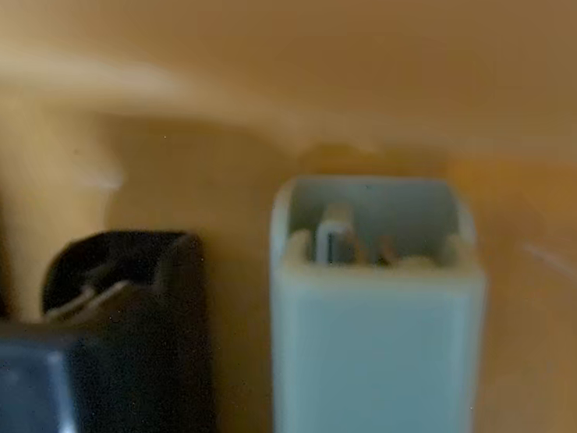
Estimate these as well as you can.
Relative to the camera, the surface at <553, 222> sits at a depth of 3.2 inches.
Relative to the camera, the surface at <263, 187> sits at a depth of 3.5 inches.
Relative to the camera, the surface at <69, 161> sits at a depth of 3.7 inches.
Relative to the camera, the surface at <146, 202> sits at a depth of 3.7 inches.
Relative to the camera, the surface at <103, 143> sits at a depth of 3.6 inches.
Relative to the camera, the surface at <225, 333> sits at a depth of 3.8 inches.
